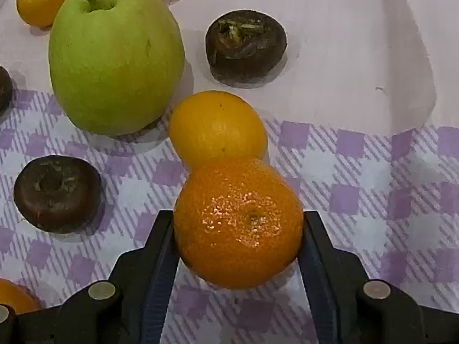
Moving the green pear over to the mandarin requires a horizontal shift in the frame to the right.
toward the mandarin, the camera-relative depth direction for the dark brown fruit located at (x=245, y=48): closer
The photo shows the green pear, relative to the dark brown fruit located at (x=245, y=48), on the left.
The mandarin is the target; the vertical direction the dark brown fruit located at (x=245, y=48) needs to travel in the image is down.
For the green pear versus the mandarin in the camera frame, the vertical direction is up.
